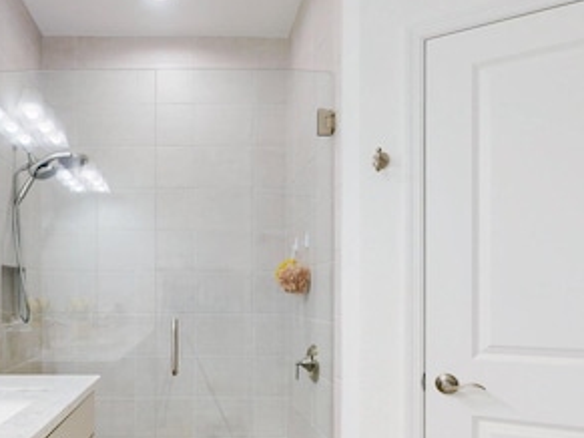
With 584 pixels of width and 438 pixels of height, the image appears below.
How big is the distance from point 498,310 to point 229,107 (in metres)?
1.47

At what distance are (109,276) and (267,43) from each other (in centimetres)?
171

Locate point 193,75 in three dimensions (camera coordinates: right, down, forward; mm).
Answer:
(-472, -632, 2430)

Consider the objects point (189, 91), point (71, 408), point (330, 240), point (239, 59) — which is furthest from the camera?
point (239, 59)

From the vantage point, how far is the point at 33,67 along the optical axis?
2.70m

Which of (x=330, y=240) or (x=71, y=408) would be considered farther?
(x=330, y=240)

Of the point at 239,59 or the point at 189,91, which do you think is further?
the point at 239,59

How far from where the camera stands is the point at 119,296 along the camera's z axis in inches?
88.9

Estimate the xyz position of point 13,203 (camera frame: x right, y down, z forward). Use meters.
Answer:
(-1.22, -0.07, 2.09)

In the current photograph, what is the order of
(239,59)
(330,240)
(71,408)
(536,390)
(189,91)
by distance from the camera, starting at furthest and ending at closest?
(239,59) → (189,91) → (330,240) → (536,390) → (71,408)

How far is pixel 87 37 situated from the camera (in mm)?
2970

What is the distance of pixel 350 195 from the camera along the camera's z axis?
190cm

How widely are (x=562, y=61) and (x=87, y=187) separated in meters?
1.76

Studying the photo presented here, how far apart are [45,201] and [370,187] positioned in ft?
4.59

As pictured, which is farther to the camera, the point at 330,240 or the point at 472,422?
the point at 330,240

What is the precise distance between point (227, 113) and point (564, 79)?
4.35 feet

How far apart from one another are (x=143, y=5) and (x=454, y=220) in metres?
1.96

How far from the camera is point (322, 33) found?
2.41 meters

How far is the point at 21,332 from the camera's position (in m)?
2.04

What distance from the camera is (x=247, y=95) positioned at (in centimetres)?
257

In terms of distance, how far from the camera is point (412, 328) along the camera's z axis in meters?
1.70

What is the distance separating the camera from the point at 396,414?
1.70 metres

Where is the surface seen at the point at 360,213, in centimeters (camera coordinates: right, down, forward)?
(19, 0, 183)
